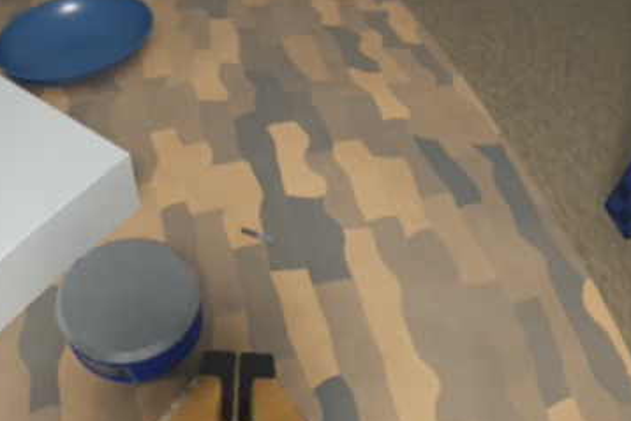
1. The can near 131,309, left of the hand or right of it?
left
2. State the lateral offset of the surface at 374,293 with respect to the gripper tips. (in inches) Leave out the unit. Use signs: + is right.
+3
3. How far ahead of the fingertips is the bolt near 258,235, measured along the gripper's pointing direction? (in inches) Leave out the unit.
9
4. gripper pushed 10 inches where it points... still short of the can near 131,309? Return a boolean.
False
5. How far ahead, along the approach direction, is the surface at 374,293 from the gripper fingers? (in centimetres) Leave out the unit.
20
